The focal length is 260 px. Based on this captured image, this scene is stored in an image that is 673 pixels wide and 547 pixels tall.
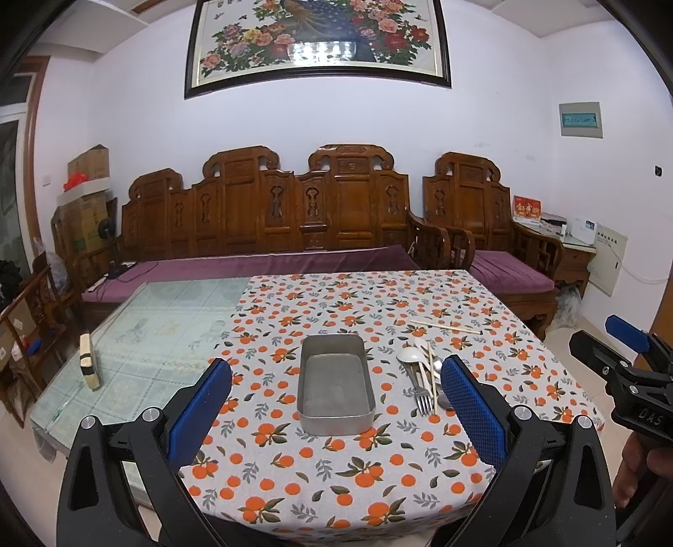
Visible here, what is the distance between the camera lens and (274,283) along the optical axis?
2.878 feet

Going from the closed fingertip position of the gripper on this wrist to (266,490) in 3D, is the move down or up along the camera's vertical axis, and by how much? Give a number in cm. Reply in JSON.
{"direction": "down", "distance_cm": 25.2}

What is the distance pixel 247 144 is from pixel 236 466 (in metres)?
1.659

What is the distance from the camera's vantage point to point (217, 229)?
4.941 feet

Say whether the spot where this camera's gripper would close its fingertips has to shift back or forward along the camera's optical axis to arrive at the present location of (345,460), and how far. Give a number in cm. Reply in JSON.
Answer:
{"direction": "forward", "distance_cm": 19.3}

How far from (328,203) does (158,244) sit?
1.226 metres

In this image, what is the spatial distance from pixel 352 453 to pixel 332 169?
148.0 centimetres

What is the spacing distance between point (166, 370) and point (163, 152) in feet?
5.471

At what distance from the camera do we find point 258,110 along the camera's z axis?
1308mm

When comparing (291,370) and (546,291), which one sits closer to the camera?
(291,370)

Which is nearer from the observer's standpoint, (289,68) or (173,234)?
(289,68)

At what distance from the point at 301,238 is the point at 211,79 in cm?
131.7

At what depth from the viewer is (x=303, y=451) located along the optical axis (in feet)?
1.108

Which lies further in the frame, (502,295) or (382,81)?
(382,81)

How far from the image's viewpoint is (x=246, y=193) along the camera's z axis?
1475mm

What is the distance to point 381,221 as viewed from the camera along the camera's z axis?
1.525m

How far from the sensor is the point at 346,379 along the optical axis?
0.480 metres

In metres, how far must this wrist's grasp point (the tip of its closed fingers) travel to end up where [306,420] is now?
0.278

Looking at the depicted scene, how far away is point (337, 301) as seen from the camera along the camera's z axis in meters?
0.763

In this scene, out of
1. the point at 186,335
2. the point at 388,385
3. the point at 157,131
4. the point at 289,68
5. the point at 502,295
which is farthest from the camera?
the point at 157,131

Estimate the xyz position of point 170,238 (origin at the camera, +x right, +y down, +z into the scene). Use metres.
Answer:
(-1.142, -0.328, 1.501)

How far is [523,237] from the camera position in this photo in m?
1.382

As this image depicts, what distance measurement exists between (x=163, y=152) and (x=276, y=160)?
88.5 centimetres

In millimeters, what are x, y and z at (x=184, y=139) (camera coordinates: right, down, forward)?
(-1046, -1009, 1340)

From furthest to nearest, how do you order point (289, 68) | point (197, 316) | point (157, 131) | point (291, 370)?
point (157, 131), point (289, 68), point (197, 316), point (291, 370)

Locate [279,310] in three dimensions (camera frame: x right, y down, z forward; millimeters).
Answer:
(-161, 68, 718)

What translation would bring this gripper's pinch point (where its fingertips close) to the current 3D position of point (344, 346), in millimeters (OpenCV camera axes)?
(18, 92, 408)
